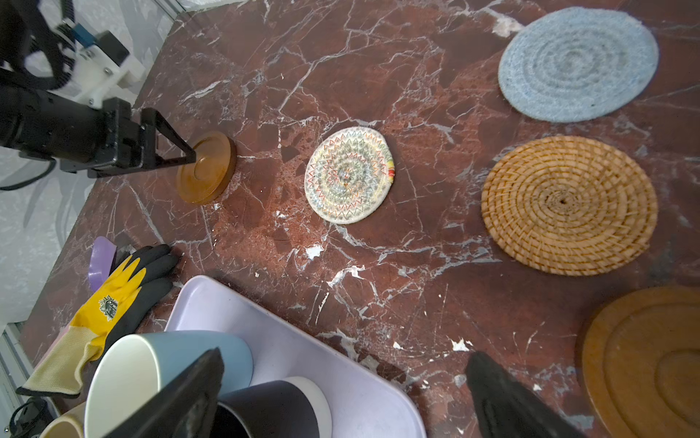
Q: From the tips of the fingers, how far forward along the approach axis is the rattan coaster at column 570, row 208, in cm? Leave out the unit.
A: 11
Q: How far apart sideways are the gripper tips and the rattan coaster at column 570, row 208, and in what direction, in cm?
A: right: 18
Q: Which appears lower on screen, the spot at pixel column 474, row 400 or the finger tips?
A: the spot at pixel column 474, row 400
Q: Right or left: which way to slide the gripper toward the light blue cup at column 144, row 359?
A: left
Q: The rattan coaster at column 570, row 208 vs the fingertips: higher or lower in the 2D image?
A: higher
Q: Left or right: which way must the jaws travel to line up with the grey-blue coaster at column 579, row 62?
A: right
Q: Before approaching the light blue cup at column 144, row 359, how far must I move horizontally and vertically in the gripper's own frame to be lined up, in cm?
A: left: 16, then down: 10
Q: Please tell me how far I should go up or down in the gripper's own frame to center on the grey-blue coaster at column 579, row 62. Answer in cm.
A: up: 11
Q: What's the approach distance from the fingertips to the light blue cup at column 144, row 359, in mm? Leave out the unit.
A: 75
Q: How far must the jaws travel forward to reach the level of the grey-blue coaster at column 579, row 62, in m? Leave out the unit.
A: 0.18
